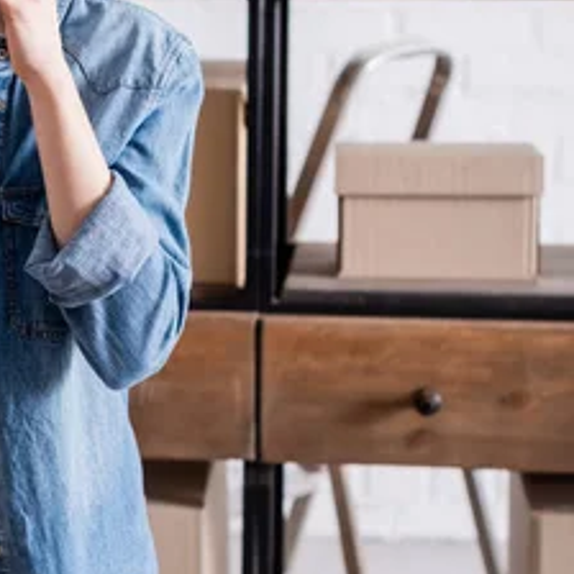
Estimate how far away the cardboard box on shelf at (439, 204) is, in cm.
263.3
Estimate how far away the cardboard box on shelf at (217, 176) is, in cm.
265.2
